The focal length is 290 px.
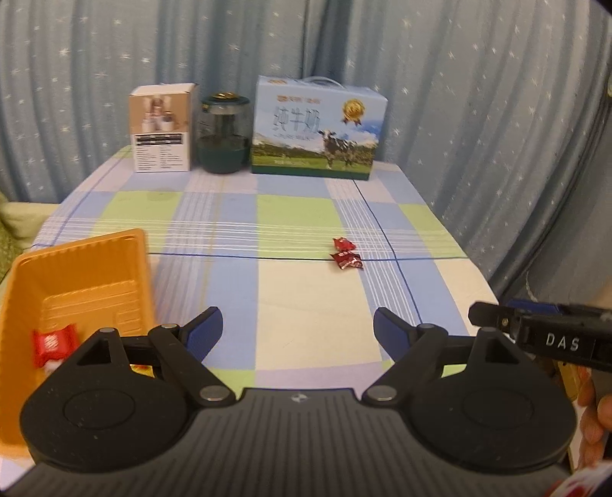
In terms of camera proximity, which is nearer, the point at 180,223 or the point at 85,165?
the point at 180,223

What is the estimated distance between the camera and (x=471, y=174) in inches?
37.65

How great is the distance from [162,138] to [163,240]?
0.261 m

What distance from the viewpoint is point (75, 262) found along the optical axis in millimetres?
293

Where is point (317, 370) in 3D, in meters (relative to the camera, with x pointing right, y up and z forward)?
(0.021, -0.142, 0.293)

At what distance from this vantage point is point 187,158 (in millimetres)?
575

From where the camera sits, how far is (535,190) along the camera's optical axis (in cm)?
84.6

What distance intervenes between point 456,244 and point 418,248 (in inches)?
3.94

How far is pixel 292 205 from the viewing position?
1.754 feet

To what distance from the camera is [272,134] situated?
0.564 meters

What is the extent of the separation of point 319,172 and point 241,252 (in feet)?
0.990

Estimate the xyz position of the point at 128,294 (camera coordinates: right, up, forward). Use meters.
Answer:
(-0.226, -0.070, 0.326)

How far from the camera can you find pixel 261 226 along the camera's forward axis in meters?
0.474

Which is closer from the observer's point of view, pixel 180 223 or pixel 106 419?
pixel 106 419

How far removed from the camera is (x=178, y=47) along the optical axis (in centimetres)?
57.8

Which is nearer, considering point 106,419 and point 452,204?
point 106,419

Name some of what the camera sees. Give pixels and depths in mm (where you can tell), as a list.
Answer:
- orange tray [81, 275]: 303 mm
- red snack [51, 344]

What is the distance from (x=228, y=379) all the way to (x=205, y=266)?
0.173 m
